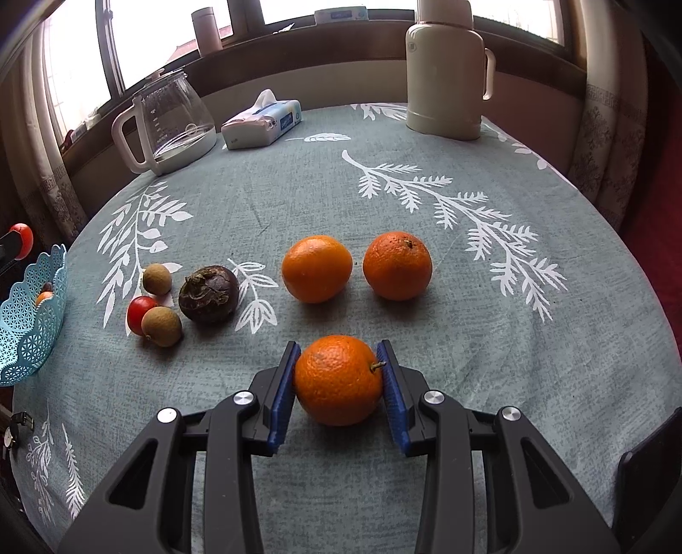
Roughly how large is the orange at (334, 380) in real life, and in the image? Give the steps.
True size ≈ 3.5 cm
Endpoints: (293, 380), (382, 380)
Size in pixels = 382 - 293 = 89 px
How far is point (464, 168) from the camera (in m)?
0.250
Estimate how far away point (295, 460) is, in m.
0.097
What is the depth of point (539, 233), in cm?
17.3
